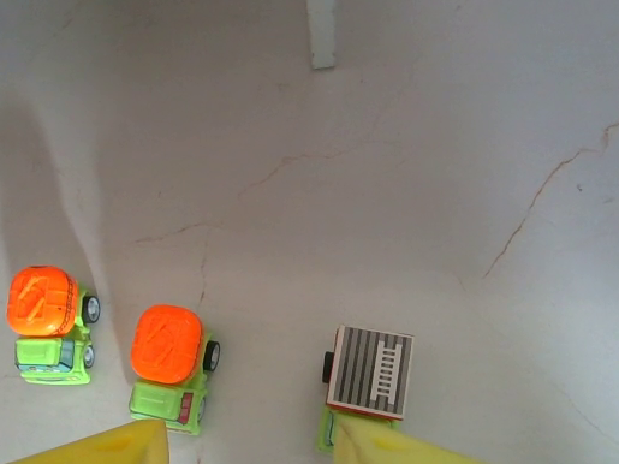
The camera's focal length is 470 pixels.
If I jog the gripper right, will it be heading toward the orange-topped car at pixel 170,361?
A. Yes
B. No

B.

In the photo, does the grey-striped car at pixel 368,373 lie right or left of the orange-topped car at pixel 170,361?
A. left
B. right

B.

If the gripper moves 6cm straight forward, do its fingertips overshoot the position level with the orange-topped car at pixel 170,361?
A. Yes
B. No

B.

